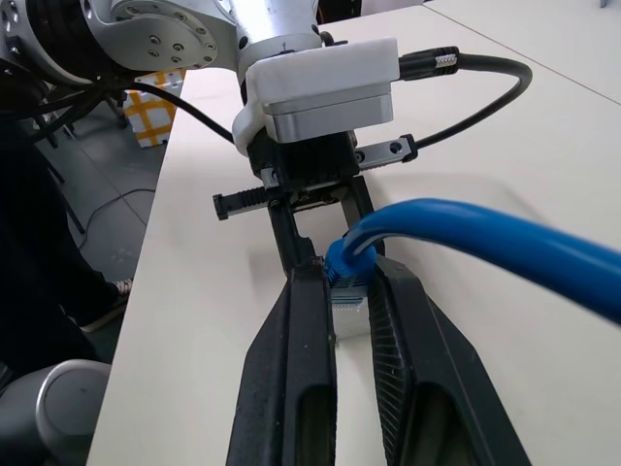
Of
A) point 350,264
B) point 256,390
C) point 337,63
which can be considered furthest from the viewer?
point 337,63

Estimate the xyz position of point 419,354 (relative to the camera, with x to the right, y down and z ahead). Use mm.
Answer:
(19, 19, 62)

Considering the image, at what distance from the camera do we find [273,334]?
6.8 cm

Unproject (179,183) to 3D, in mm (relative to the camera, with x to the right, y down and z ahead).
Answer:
(-101, -43, 310)

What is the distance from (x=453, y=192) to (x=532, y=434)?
0.496 feet

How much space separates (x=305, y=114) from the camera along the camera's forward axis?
0.394 ft

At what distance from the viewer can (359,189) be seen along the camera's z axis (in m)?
0.17

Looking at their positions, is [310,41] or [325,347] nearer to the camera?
[325,347]

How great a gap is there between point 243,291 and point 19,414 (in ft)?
0.70

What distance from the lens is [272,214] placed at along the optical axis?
170mm

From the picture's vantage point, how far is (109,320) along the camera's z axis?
1049mm

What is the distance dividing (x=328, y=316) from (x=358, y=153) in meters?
0.13

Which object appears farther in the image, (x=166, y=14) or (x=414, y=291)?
(x=166, y=14)

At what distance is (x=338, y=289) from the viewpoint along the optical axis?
8.9 centimetres

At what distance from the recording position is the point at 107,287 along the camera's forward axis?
1.03m

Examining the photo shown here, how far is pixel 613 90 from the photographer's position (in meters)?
0.32

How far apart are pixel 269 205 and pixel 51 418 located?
10.01 inches

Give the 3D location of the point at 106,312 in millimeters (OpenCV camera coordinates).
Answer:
(-535, 206, 1029)

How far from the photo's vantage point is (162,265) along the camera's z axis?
0.24m

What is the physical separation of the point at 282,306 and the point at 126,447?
138 mm

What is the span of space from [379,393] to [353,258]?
0.03 meters

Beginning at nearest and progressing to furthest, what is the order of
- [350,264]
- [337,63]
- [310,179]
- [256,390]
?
[256,390], [350,264], [337,63], [310,179]

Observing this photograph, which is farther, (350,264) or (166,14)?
(166,14)
